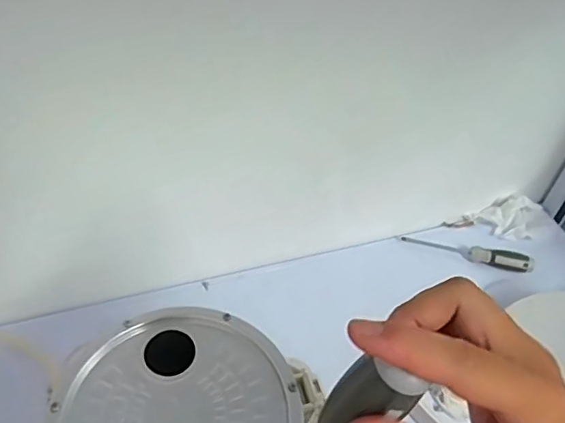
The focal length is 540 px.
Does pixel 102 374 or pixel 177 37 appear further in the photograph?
pixel 177 37

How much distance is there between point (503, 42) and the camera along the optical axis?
75.6cm

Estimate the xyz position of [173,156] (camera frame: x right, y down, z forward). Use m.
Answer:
(-0.168, -0.085, 0.841)

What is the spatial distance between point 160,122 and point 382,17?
0.354m

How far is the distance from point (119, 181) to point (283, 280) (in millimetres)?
295

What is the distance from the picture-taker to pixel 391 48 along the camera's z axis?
0.772 meters

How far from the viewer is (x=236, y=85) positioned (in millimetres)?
808

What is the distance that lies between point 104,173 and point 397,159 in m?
0.449

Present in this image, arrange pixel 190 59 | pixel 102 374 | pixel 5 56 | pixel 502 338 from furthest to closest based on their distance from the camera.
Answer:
pixel 190 59
pixel 5 56
pixel 102 374
pixel 502 338

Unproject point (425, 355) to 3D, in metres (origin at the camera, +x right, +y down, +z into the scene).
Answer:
(0.055, 0.056, 0.209)

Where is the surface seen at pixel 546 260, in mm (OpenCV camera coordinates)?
(398, 74, 820)

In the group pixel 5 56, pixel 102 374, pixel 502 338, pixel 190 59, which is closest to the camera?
pixel 502 338

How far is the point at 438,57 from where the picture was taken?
77.4 cm

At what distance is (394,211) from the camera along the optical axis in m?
0.877

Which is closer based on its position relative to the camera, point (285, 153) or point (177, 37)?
point (177, 37)

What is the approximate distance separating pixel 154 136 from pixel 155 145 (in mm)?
15

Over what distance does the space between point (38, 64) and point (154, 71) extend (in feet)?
0.506

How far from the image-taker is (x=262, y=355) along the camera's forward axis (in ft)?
1.484

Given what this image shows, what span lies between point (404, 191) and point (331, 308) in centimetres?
21.9

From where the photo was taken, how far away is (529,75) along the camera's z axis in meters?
0.775

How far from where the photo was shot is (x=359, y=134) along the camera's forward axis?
841 millimetres

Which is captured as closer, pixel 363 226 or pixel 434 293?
pixel 434 293

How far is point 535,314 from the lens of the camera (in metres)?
0.649
